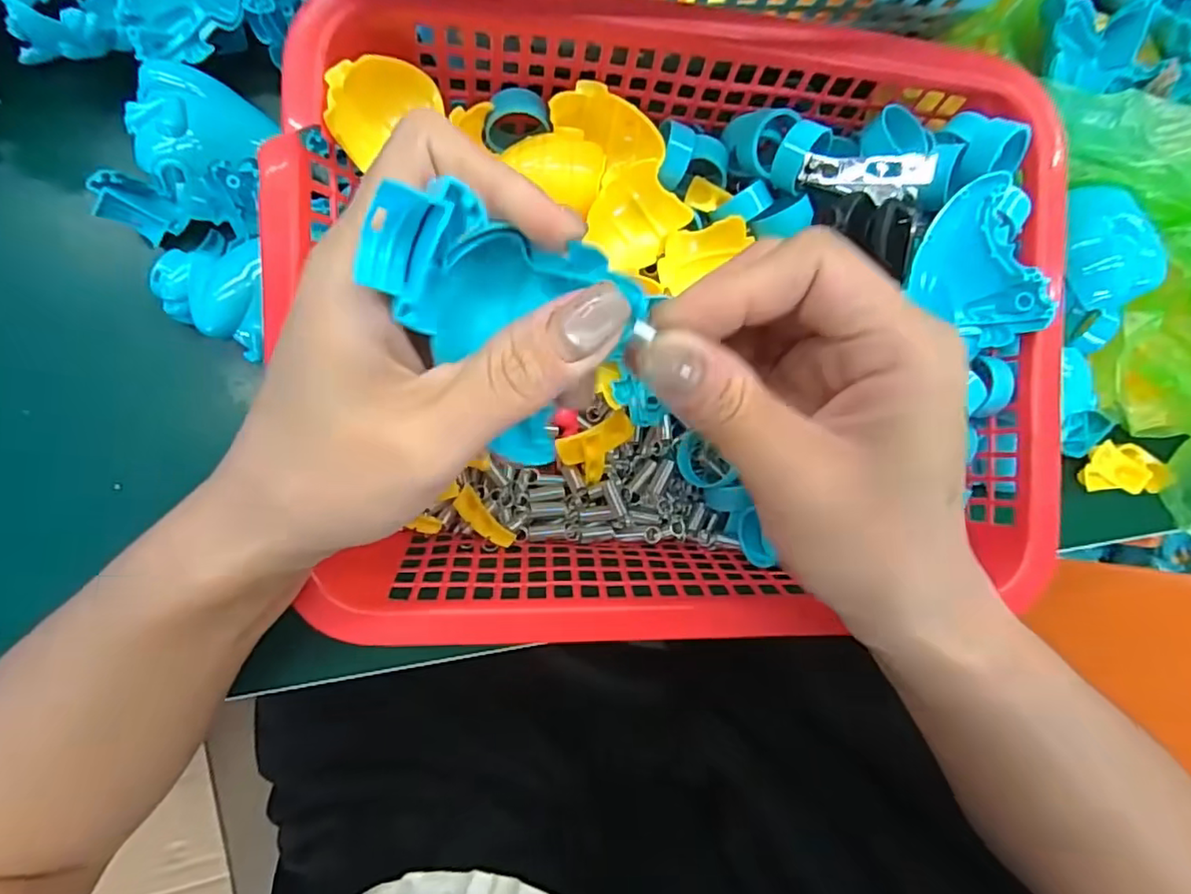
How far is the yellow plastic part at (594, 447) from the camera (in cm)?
26.6
